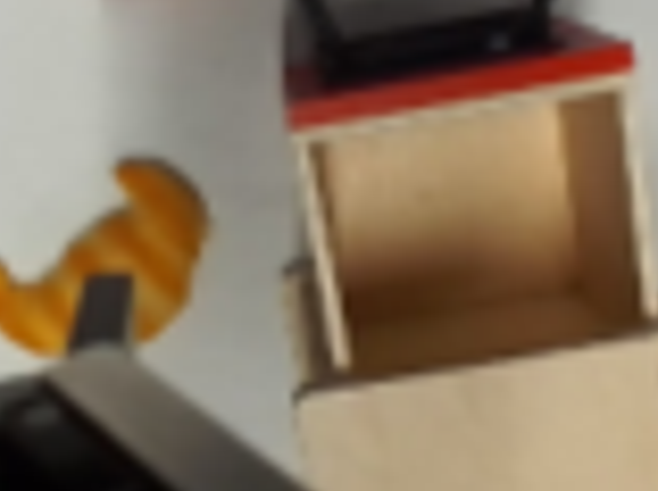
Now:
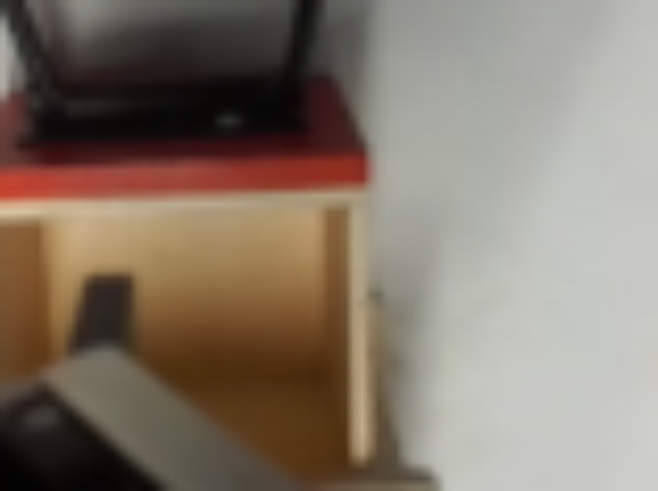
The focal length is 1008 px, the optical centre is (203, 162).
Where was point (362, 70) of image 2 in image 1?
[585, 4]
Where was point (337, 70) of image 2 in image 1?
[562, 10]
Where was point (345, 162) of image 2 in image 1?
[611, 54]
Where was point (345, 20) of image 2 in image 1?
out of view
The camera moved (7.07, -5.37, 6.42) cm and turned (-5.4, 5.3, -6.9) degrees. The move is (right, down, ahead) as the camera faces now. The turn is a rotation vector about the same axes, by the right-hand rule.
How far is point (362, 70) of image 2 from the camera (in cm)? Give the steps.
Match in image 1: (585, 4)
Lens distortion: small
Without the rotation = (585, 4) rotated by (5.4, -5.3, 6.9) degrees = (509, -47)
Shift in x = 509 - 362 = 147 px
Pixels from centre = 509 - 203 = 306 px
Depth = (focal length * move right - pixels from centre * move ahead) / shift = (1008 * 7.07 - 306 * 6.42) / 147 = (7126.56 - 1964.52) / 147 = 5162.04 / 147 = 35.1 cm
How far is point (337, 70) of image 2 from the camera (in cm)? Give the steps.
Match in image 1: (562, 10)
Lens distortion: small
Without the rotation = (562, 10) rotated by (5.4, -5.3, 6.9) degrees = (486, -44)
Shift in x = 486 - 337 = 149 px
Pixels from centre = 486 - 203 = 283 px
Depth = (focal length * move right - pixels from centre * move ahead) / shift = (1008 * 7.07 - 283 * 6.42) / 149 = (7126.56 - 1816.86) / 149 = 5309.7 / 149 = 35.6 cm
